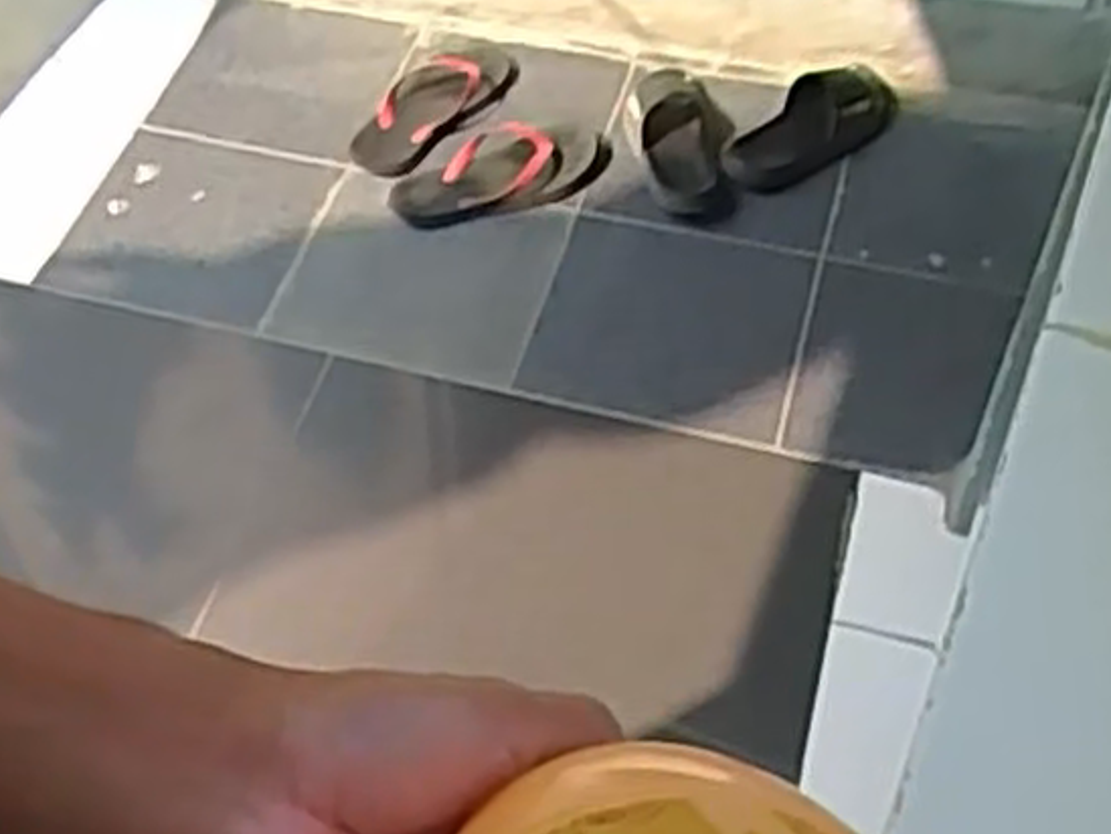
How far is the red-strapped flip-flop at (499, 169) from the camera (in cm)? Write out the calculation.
Edge pixels: (389, 193), (607, 144)
Real span: about 27.9 cm
Apparent span = sqrt((607 - 389)^2 + (193 - 144)^2) = 223 px
Focal length: about 1540 px
Distance from the camera = focal length * real span / apparent span = 1540 * 27.9 / 223 = 192.7 cm
